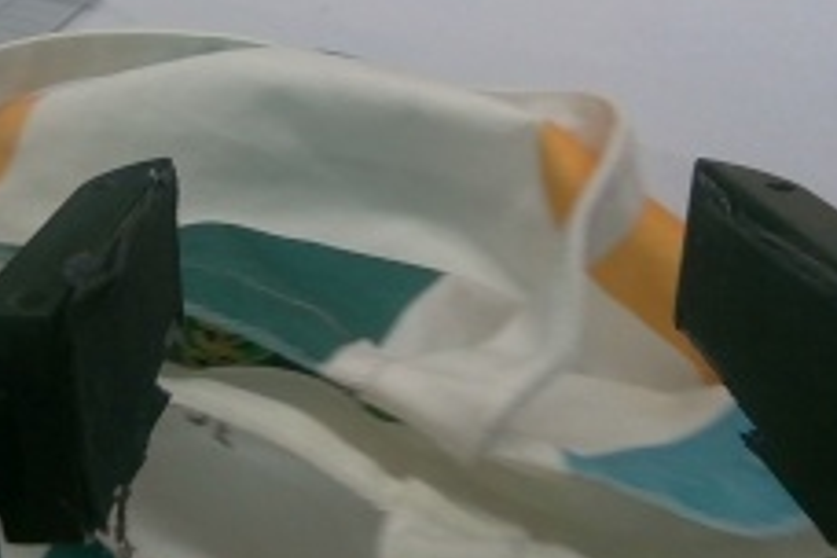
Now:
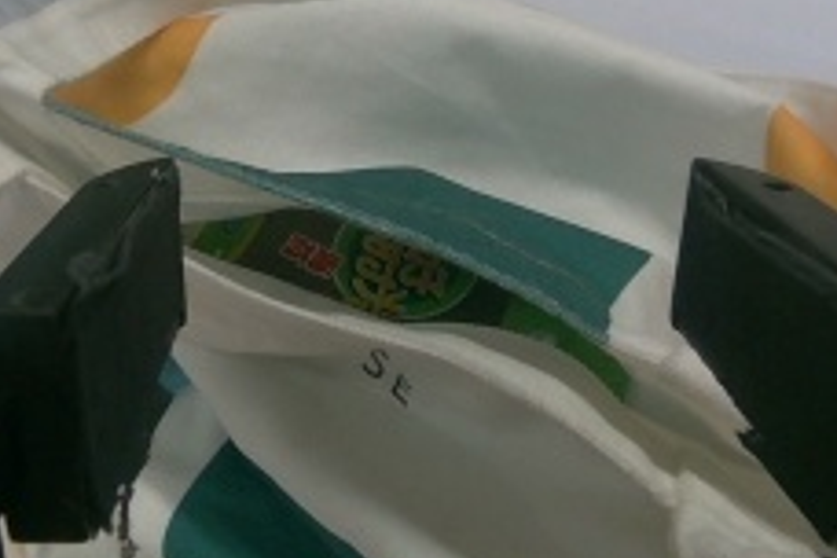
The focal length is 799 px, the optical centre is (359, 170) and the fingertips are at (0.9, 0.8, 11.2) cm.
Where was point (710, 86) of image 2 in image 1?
[482, 108]
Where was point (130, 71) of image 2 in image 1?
out of view
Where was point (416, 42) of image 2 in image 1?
[224, 99]
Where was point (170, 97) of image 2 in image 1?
[1, 178]
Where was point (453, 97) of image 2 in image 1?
[266, 147]
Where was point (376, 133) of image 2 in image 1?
[202, 190]
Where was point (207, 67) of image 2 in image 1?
[34, 146]
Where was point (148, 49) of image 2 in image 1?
out of view
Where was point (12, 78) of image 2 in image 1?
out of view
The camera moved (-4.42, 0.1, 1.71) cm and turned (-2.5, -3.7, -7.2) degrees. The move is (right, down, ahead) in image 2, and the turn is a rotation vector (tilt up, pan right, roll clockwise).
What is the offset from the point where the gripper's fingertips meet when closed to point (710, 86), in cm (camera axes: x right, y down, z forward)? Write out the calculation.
Match in image 1: (482, 108)
Lens distortion: small
With the camera's turn undone = (482, 108) rotated by (2.5, 3.7, 7.2) degrees = (545, 91)
Parallax in x = 545 - 710 = -165 px
Pixels from centre = 545 - 359 = 186 px
Depth = (focal length * move right - pixels from centre * move ahead) / parallax = (799 * (-4.42) - 186 * 1.71) / (-165) = (-3531.58 - 318.06) / (-165) = -3849.64 / (-165) = 23.3 cm
Right of the camera = (x - centre x) * depth / focal length = (710 - 359) * 23.3 / 799 = 10.2 cm
Down from the camera = (y - centre y) * depth / focal length = (86 - 170) * 23.3 / 799 = -2.4 cm
From the fingertips = (right, down, depth) - fingertips = (10.2, -2.4, 23.3) - (0.9, 0.8, 11.2) = (9.3, -3.2, 12.1) cm
Between the fingers? no
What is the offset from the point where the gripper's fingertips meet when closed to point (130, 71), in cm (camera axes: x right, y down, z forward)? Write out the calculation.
Match in image 1: out of view, so can't triangulate
Depth by eye ~ 27.9 cm
Right of the camera = (x - centre x) * depth / focal length = (130 - 359) * 27.9 / 799 = -8.0 cm
Down from the camera = (y - centre y) * depth / focal length = (71 - 170) * 27.9 / 799 = -3.5 cm
From the fingertips = (right, down, depth) - fingertips = (-8.0, -3.5, 27.9) - (0.9, 0.8, 11.2) = (-8.9, -4.3, 16.7) cm
Between the fingers? no
